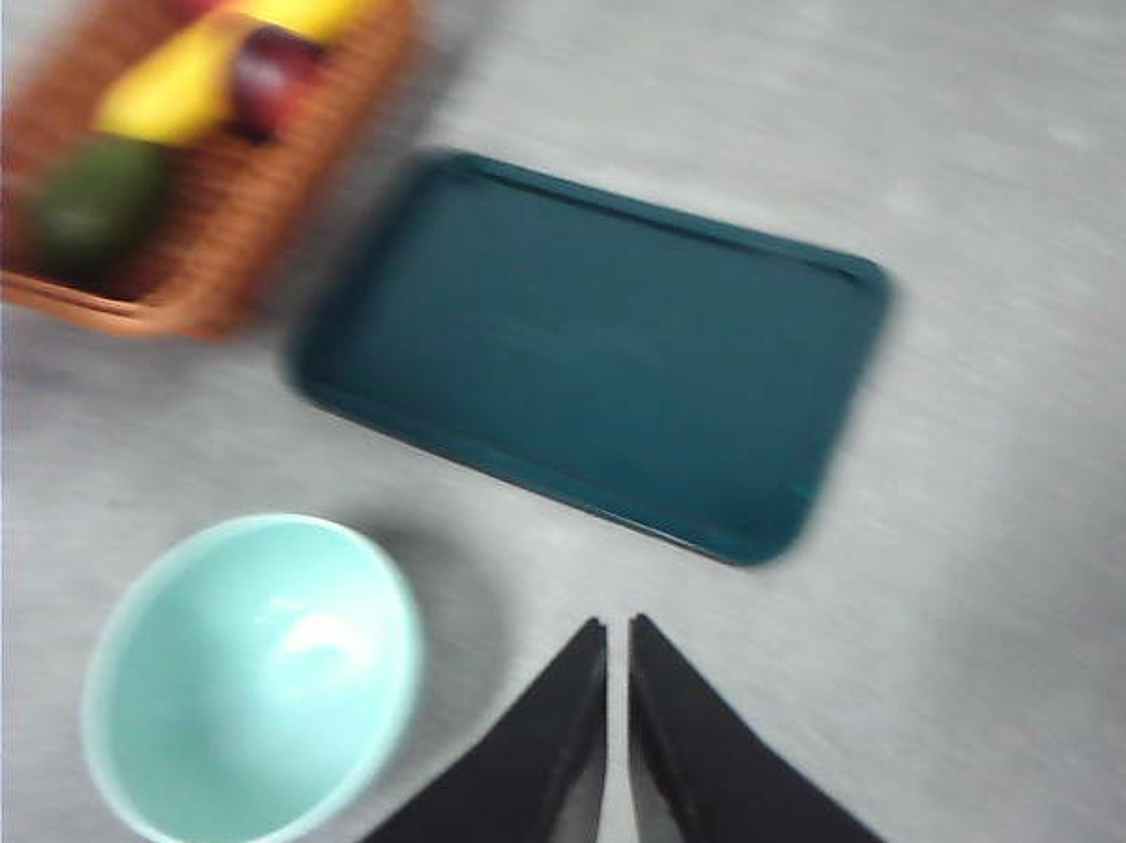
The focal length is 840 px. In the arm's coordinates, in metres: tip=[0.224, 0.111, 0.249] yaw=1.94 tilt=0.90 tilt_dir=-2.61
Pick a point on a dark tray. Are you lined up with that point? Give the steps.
Dark tray: at (590, 354)
Spot straight below the gripper: (727, 812)
Gap right in the image ≈ -0.052 m
Gap up in the image ≈ 0.203 m
Image right, in the arm's axes = (cos(yaw), sin(yaw)) = (cos(1.94), sin(1.94)) = (-0.361, 0.933)
Image up, in the arm's axes = (-sin(yaw), cos(yaw)) = (-0.933, -0.361)
Move = gap right × image right + gap up × image up = -0.052 × (-0.361, 0.933) + 0.203 × (-0.933, -0.361) = (-0.171, -0.122) m
New position = tip + move = (0.224, 0.111) + (-0.171, -0.122) = (0.053, -0.011) m
Distance to move = √((-0.171)² + (-0.122)²) = 0.210 m
Lined up (within 0.02 m)? 0.210 ≥ 0.02, so no
